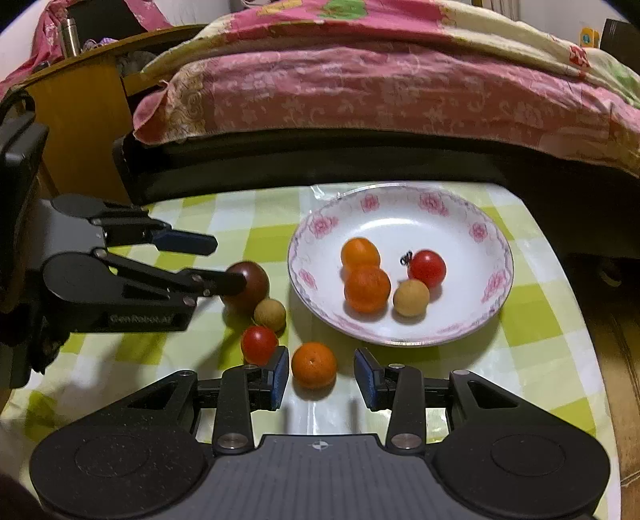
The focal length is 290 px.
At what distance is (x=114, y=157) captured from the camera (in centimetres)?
33.7

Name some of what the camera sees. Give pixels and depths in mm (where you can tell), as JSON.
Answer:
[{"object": "small red tomato", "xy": [259, 344], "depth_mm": 199}, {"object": "tan longan", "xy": [411, 298], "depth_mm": 202}, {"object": "dark plum", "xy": [250, 286], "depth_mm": 223}, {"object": "orange", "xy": [314, 365], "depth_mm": 183}, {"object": "pink floral quilt", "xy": [380, 80], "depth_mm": 267}, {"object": "wooden cabinet", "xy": [80, 120]}]

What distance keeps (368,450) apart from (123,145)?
18.47 inches

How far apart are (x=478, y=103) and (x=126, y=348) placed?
45.0 cm

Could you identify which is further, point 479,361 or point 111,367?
point 111,367

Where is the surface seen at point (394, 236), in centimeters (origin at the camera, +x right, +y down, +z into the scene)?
(6.8, -4.4, 27.3)

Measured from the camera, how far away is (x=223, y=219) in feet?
1.11

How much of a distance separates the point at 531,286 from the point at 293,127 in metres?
0.31

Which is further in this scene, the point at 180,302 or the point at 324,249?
the point at 324,249

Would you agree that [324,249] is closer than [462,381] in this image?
No

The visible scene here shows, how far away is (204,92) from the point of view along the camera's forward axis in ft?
1.00

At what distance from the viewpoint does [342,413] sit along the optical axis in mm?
180

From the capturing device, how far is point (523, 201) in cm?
31.8

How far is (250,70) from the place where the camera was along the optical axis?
0.938 ft

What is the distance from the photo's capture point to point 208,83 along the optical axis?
300 millimetres

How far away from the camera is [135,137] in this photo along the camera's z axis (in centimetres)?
32.1

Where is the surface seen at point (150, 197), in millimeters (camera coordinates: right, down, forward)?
(-267, -132, 389)

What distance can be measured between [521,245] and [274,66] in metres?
0.34
